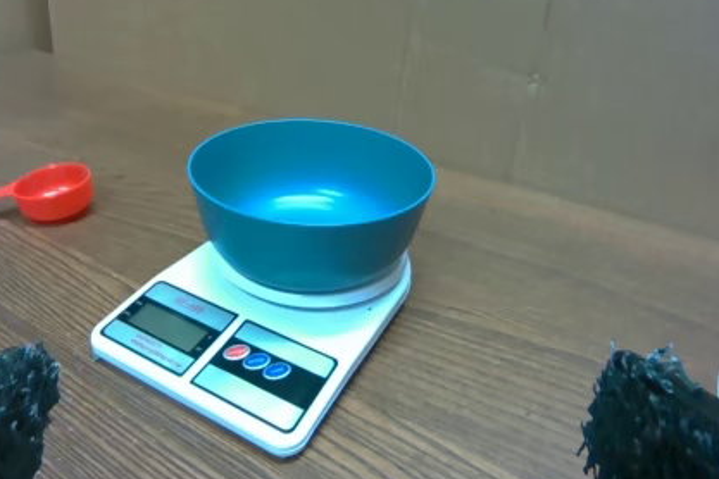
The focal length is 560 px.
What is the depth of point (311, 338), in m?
0.34
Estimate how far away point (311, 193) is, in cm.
46.1
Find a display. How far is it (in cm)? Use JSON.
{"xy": [156, 321], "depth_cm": 35.1}
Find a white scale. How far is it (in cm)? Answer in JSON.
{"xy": [252, 350], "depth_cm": 33.3}
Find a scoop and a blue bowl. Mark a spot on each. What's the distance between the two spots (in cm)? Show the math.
Scoop: pixel (52, 190), depth ≈ 50.2 cm
Blue bowl: pixel (312, 186), depth ≈ 46.1 cm
Offset in the image plane ≈ 23.6 cm
Depth offset = 50.2 - 46.1 = 4.1 cm
Total distance = √(offset in the image plane² + depth offset²) = √(23.6² + 4.1²) = 24.0 cm
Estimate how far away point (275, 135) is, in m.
0.45
